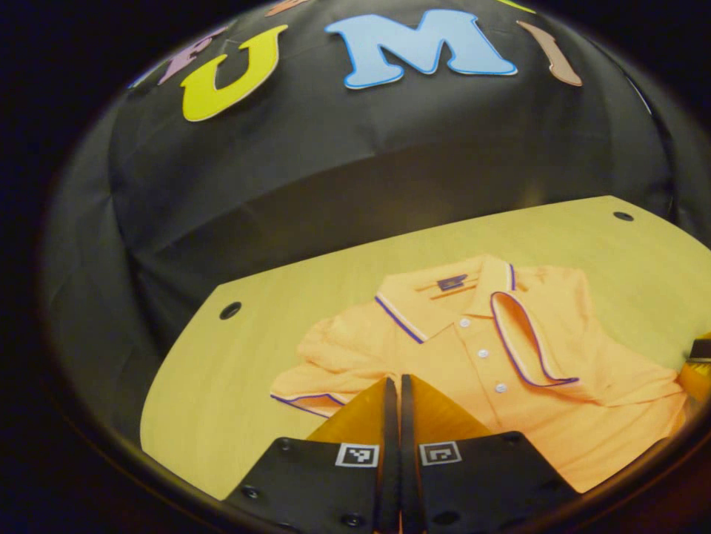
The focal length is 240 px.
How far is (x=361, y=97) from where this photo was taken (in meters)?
0.353

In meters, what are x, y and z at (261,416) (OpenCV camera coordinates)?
(-0.119, 0.191, 0.207)

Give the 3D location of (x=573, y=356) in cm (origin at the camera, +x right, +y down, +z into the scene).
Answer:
(18.3, 8.9, 12.4)

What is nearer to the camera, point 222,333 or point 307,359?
point 307,359

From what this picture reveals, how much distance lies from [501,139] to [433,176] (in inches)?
7.27

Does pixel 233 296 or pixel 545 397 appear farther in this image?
pixel 233 296

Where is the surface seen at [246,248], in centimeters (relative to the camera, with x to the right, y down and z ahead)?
(-28.8, -5.6, 57.3)

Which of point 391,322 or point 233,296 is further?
point 233,296

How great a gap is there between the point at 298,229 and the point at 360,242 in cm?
14.6

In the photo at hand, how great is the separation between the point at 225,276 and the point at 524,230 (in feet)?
2.511

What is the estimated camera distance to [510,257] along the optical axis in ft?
1.017

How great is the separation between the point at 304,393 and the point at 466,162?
0.509 m

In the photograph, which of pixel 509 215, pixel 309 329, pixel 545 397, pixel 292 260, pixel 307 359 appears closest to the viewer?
pixel 545 397

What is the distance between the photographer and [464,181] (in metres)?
0.423

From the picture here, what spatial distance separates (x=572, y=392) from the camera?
9.9 centimetres

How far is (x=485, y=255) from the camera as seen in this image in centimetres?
31.8

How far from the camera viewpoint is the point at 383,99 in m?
0.351

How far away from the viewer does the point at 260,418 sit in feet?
0.667

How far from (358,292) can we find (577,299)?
0.987ft

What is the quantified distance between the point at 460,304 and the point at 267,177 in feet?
1.551

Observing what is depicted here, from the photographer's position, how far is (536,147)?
34.6 centimetres

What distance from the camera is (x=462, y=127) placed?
1.175 ft

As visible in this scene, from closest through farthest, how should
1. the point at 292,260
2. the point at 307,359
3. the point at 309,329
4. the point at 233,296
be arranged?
the point at 307,359
the point at 309,329
the point at 233,296
the point at 292,260
